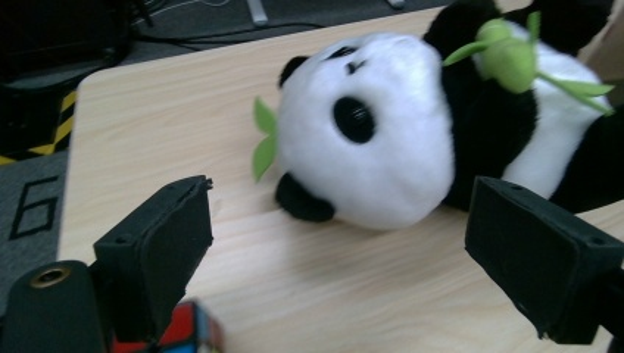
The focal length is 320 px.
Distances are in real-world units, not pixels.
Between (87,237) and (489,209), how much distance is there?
25.7cm

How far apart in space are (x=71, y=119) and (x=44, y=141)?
0.394 feet

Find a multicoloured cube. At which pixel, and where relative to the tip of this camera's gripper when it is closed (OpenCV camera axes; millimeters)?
(187, 333), offset (-65, 62, 28)

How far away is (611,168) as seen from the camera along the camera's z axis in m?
0.156

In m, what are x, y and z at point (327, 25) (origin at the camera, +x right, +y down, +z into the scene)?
(0.078, -0.767, 1.615)

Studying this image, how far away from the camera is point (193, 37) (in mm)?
1534

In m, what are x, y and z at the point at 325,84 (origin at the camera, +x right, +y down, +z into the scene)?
(0.008, -0.051, 0.178)

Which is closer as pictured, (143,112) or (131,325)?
(131,325)

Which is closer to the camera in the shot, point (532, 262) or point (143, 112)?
point (532, 262)

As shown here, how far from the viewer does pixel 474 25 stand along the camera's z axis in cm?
19.8

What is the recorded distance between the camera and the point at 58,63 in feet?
4.484

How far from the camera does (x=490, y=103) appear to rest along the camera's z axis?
6.40 inches

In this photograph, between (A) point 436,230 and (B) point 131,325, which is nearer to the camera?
(B) point 131,325

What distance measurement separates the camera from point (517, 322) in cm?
19.7

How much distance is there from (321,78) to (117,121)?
226 millimetres

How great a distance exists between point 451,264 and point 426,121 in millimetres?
111

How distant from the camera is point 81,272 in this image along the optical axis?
6.0cm

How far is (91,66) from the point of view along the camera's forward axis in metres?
1.374
